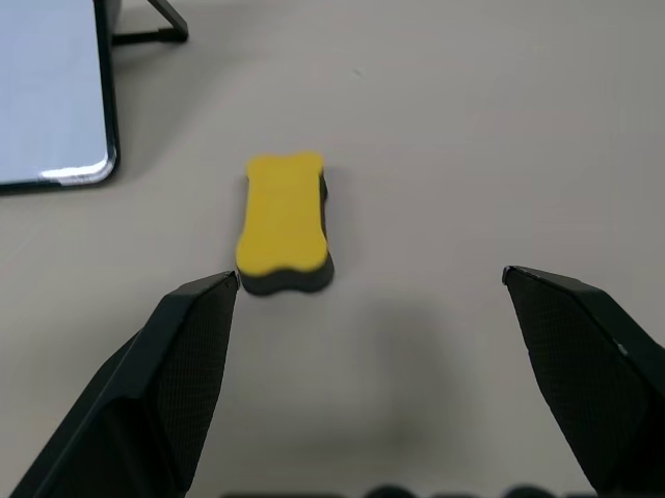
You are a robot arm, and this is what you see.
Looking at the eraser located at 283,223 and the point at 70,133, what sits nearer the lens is the eraser located at 283,223.
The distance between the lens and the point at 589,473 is 71mm.
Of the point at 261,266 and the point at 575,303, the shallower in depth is the point at 575,303.
